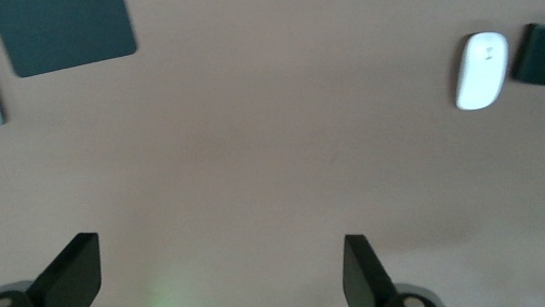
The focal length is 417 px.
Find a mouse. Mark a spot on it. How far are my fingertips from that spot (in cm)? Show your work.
Where the fingertips would meet: at (221, 256), depth ≈ 16.4 cm
Mouse: at (481, 69), depth ≈ 57.6 cm
Forward = object depth − fingertip depth = 57.6 − 16.4 = 41.2 cm
Right of the fingertips ≈ 33.8 cm
Down from the fingertips ≈ -10.4 cm
Distance = √(forward² + right² + down²) = √(41.2² + 33.8² + (-10.4)²) = 54.3 cm
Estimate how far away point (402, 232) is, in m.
0.683
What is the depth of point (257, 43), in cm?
55.6
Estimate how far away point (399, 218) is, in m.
0.674
